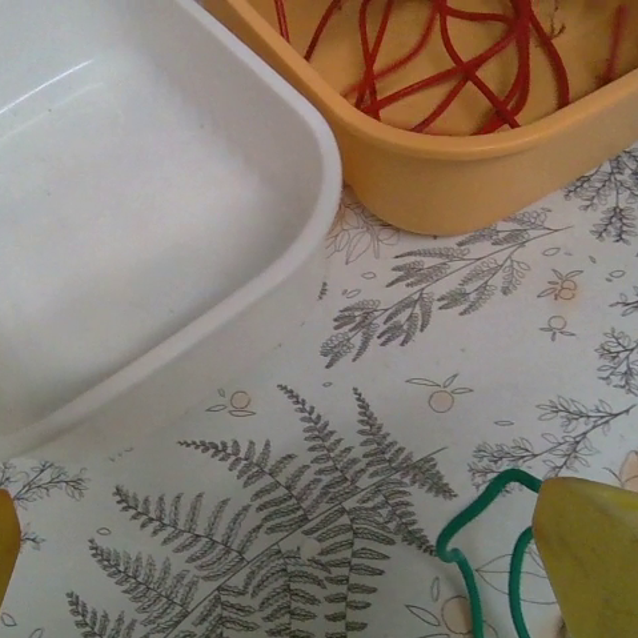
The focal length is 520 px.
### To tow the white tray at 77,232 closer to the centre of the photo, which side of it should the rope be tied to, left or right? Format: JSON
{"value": "right"}

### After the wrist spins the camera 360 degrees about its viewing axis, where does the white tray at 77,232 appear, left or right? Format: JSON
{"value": "left"}

